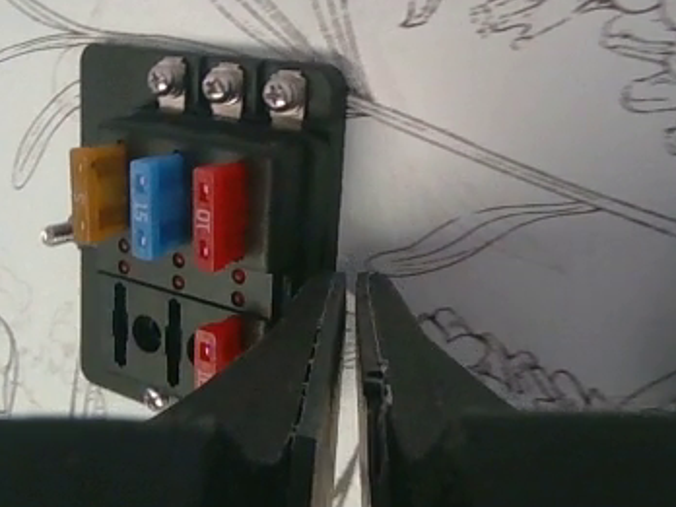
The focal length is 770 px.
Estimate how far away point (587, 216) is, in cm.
13.2
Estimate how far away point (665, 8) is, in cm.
12.1
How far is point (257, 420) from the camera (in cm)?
7.7
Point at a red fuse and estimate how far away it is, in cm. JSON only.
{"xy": [222, 202], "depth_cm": 14.0}
